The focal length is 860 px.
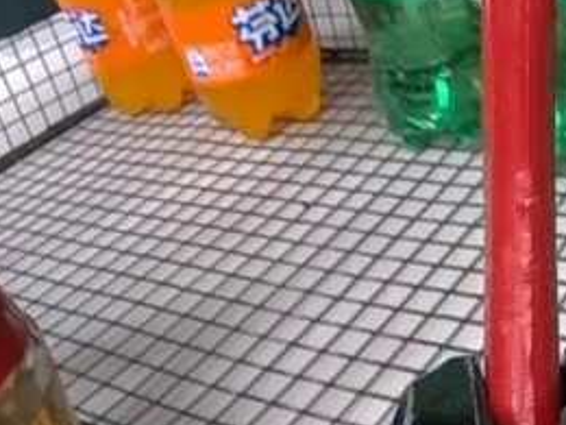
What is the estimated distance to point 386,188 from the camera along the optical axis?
1.179 feet

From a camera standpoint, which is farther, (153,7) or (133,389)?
(153,7)

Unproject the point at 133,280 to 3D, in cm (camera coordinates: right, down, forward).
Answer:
(-5.8, 2.7, 35.6)

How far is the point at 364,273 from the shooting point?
30.7 centimetres

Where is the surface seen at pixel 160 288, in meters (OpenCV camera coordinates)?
(-0.046, 0.030, 0.342)

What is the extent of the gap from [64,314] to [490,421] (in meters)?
0.290

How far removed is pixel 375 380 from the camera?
0.254 metres

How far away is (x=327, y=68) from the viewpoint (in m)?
0.495

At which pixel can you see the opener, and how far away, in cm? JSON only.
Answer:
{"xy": [512, 107], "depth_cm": 8.2}

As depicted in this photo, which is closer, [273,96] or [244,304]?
[244,304]

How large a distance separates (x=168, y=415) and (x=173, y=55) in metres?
0.271

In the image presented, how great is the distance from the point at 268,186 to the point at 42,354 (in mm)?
214

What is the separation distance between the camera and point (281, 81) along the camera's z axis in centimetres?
42.8

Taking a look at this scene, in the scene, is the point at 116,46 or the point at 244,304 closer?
the point at 244,304

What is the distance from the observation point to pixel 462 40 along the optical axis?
1.136 feet

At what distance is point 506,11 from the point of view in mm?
84

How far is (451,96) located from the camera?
359 millimetres

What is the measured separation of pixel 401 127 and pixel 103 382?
0.544 ft
